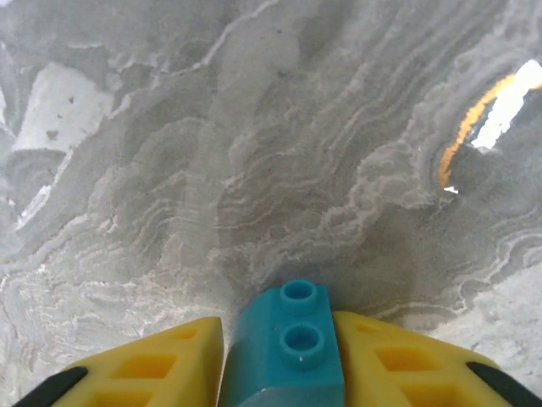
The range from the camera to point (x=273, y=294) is 9.2 cm.
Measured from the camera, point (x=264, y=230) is 8.9 cm away.
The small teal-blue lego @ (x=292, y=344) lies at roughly 7.4 cm from the camera.
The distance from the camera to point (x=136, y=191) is 9.3 cm.
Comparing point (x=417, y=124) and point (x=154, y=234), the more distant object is point (x=154, y=234).
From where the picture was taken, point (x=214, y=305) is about 10.4 cm away.
